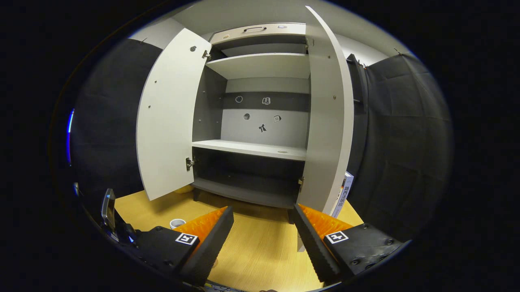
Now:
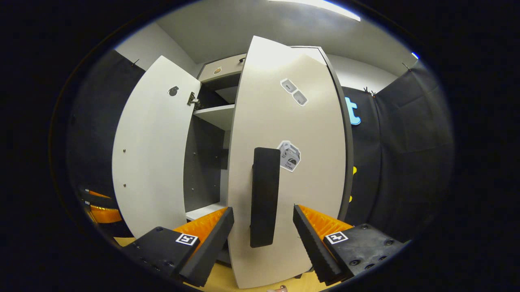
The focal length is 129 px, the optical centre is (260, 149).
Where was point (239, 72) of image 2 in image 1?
[244, 37]
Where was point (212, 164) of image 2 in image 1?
[216, 103]
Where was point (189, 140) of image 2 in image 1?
[201, 82]
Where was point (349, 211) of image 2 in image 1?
hidden
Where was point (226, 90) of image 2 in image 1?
[231, 49]
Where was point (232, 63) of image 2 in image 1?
[237, 31]
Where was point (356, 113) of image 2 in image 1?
hidden
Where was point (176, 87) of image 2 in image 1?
[195, 46]
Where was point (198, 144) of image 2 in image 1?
[207, 86]
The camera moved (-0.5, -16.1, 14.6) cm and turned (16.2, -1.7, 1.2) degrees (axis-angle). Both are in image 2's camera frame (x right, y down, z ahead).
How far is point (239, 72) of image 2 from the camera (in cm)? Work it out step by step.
Match in image 1: (244, 37)
Lens distortion: too large to triangulate
Estimated depth ≈ 38.8 cm
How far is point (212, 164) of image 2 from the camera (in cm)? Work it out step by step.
Match in image 1: (216, 103)
Lens distortion: too large to triangulate
Estimated depth ≈ 56.5 cm
